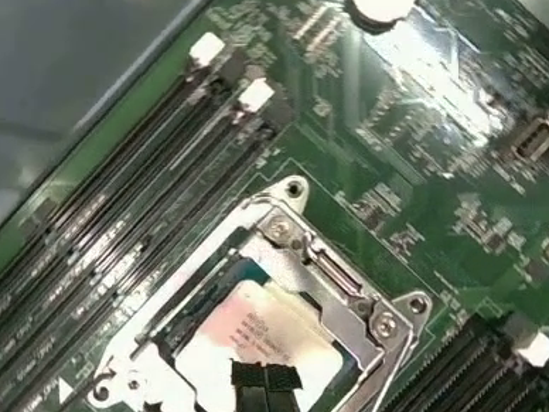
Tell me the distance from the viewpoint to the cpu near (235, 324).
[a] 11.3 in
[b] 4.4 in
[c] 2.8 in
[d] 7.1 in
[d] 7.1 in

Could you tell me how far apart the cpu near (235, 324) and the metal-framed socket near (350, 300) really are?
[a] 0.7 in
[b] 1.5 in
[b] 1.5 in

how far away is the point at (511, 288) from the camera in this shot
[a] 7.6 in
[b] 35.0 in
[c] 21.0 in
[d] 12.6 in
[a] 7.6 in

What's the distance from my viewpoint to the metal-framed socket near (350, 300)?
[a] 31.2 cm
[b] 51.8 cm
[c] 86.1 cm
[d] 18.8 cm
[d] 18.8 cm

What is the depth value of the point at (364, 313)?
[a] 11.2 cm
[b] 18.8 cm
[b] 18.8 cm

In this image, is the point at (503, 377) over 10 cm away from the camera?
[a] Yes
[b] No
[a] Yes

